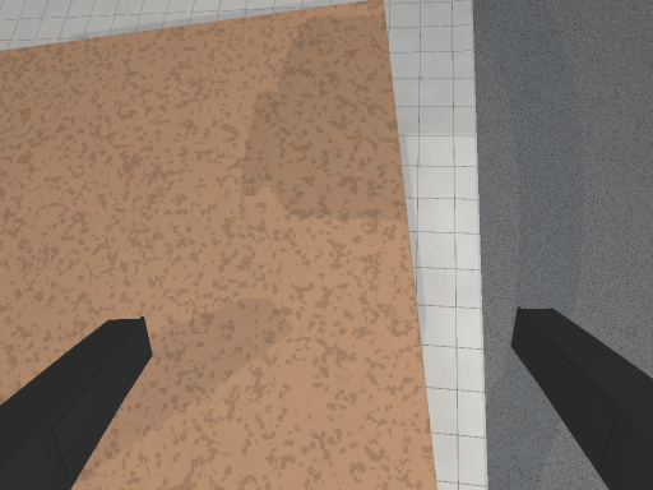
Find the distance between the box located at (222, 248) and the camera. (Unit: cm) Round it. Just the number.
18
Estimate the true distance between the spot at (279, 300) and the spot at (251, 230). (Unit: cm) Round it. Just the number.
3
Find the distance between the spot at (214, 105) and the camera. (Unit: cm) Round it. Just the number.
20
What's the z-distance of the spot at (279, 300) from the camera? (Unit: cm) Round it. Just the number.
17
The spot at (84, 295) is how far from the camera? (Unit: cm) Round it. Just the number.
18
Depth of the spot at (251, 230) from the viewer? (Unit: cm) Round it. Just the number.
18
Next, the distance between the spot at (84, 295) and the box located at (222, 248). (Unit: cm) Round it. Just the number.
6
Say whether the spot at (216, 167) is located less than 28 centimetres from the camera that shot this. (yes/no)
yes
